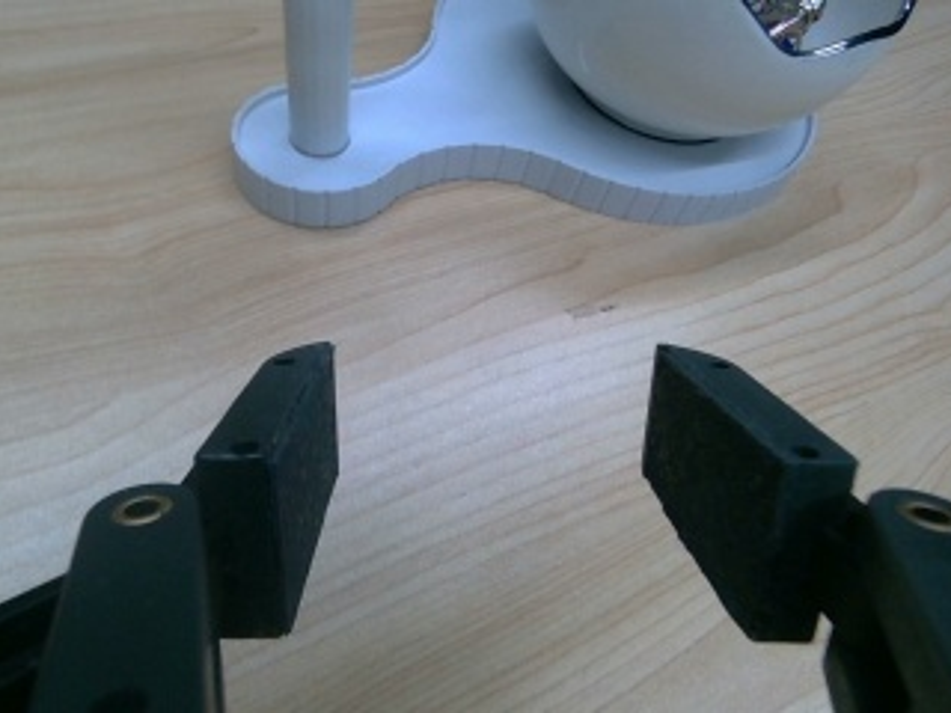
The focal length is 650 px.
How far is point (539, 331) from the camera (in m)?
0.21
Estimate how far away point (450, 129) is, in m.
0.23
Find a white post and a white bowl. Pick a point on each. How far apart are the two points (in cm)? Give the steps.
White post: at (328, 87), depth ≈ 19.7 cm
White bowl: at (679, 63), depth ≈ 19.5 cm
Gap across the image ≈ 10.7 cm
Depth gap = 19.7 - 19.5 = 0.2 cm
Straight-line distance = √(gap across the image² + depth gap²) = √(10.7² + 0.2²) = 10.7 cm
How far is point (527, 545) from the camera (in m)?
0.17
